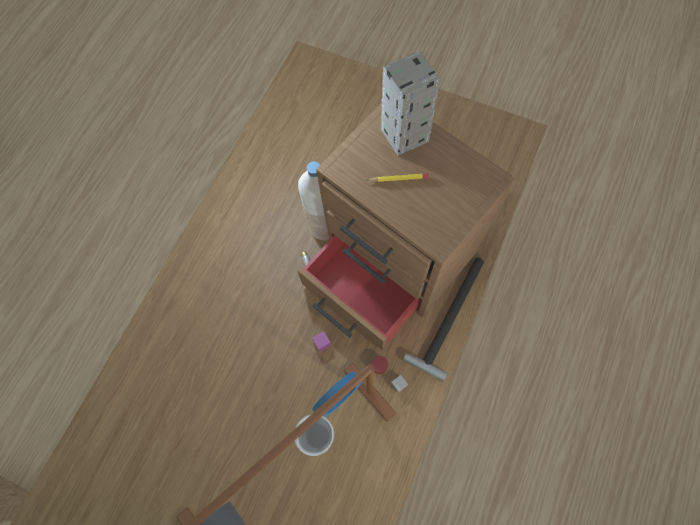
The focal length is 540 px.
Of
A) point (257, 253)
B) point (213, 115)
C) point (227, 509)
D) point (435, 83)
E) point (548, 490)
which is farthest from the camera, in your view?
point (213, 115)

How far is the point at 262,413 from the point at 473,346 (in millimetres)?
1122

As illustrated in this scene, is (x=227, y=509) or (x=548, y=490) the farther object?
(x=548, y=490)

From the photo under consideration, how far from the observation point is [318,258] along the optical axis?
134.1cm

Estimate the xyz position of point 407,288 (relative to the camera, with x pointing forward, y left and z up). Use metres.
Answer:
(1.226, -0.131, -0.059)

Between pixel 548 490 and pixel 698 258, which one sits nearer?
pixel 548 490

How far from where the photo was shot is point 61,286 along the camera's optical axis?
2324mm

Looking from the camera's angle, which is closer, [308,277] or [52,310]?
[308,277]

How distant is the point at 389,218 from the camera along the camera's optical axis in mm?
1034

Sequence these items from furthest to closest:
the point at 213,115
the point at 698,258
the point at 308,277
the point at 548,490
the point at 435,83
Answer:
the point at 213,115 > the point at 698,258 > the point at 548,490 > the point at 308,277 > the point at 435,83

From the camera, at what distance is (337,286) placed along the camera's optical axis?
54.80 inches

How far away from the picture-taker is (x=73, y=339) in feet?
7.353

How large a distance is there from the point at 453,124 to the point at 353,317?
0.684 metres

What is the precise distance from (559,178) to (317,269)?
1.507 metres

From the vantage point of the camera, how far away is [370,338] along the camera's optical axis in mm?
1311

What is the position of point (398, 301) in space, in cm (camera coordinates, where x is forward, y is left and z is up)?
(137.3, -12.4, -9.9)

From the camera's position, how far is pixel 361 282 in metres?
1.394

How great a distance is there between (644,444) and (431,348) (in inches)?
48.81

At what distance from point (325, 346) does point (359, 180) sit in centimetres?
46.7

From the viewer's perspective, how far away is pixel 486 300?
2.236m

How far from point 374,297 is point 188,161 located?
151.1cm

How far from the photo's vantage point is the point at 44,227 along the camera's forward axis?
2424mm

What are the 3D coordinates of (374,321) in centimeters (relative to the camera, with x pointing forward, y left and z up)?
(135.7, -6.3, -14.9)
